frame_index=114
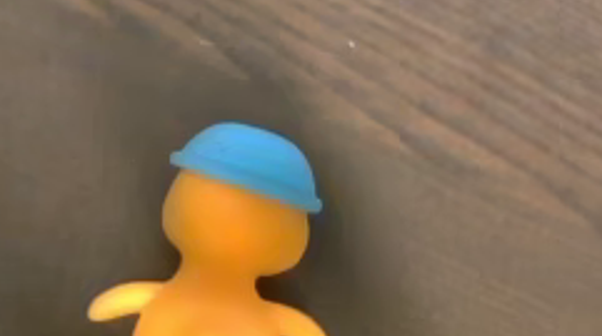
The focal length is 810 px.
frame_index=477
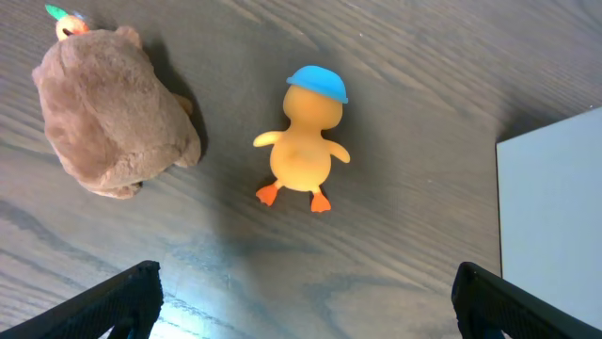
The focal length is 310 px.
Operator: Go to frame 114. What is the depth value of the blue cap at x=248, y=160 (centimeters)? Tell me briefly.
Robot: Depth: 26.4 cm.
